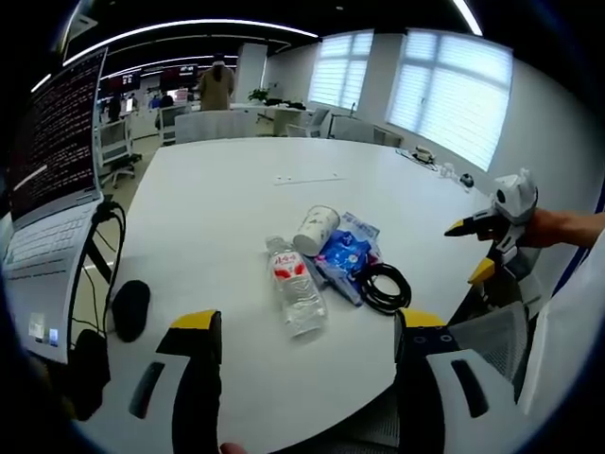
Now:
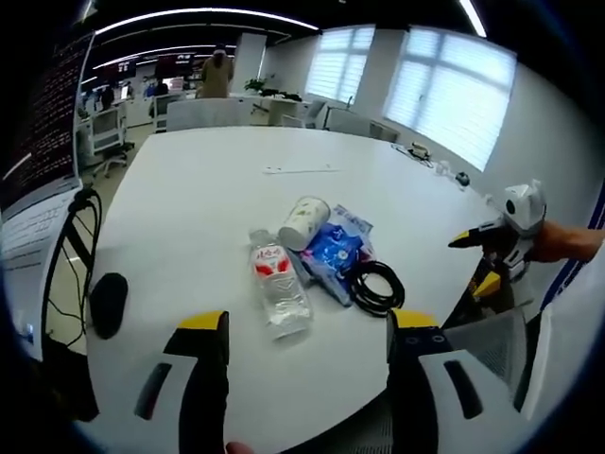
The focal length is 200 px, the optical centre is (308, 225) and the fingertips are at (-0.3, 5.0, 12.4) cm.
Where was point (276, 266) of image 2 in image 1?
[293, 270]
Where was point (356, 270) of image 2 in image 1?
[366, 272]
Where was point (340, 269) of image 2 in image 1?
[351, 271]
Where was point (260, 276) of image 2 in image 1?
[279, 279]
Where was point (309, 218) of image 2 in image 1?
[321, 226]
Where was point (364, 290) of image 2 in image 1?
[374, 291]
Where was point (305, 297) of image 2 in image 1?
[320, 297]
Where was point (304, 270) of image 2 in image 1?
[318, 273]
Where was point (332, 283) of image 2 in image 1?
[344, 284]
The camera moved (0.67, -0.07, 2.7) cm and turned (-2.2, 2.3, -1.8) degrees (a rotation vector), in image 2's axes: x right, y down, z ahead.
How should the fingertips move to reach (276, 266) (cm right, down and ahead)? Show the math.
Match in image 1: (293, 270)
Lens distortion: small
With the camera's turn undone = (293, 270) rotated by (2.2, -2.3, 1.8) degrees = (284, 262)
Disparity in x = 284 − 276 = 8 px, too small to triangulate
Depth ≈ 24.6 cm
Right of the camera = (x − centre x) × depth ÷ focal length = (276 − 308) × 24.6 ÷ 200 = -3.9 cm
Down from the camera = (y − centre y) × depth ÷ focal length = (266 − 225) × 24.6 ÷ 200 = 5.0 cm
From the fingertips = (right, down, depth) − fingertips = (-3.9, 5.0, 24.6) − (-0.3, 5.0, 12.4) = (-3.6, 0.0, 12.2) cm
Is that point where the fingertips would close? no
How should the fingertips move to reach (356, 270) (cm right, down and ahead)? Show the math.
Match in image 1: (366, 272)
Lens distortion: small
With the camera's turn undone = (366, 272) rotated by (2.2, -2.3, 1.8) degrees = (356, 265)
Disparity in y = 265 − 270 = -5 px, too small to triangulate
Depth ≈ 32.0 cm
Right of the camera ≈ 8.0 cm
Down from the camera ≈ 7.4 cm
From the fingertips = (right, down, depth) − fingertips = (8.0, 7.4, 32.0) − (-0.3, 5.0, 12.4) = (8.3, 2.4, 19.6) cm
Is that point where the fingertips would close? no
